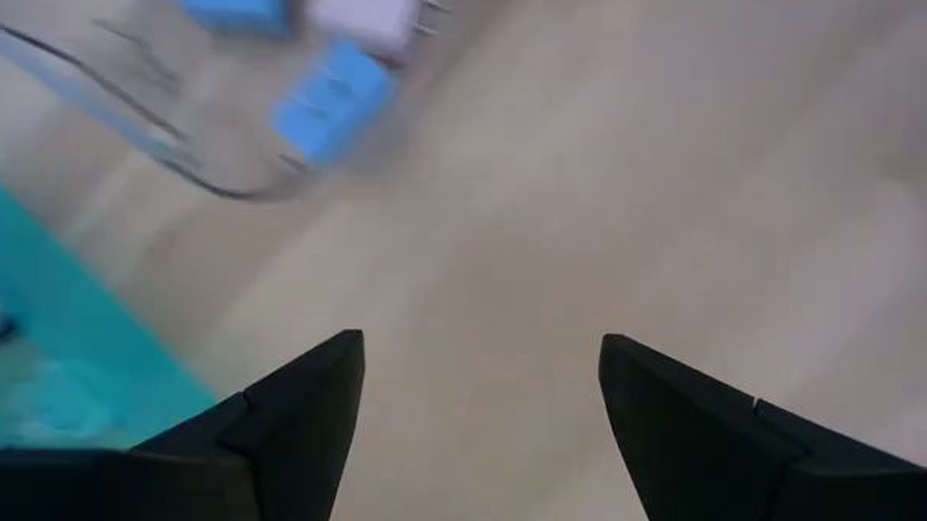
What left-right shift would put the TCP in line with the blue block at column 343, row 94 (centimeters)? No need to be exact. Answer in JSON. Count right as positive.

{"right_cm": -5}

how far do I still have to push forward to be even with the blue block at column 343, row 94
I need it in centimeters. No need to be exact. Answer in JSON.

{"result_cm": 11}

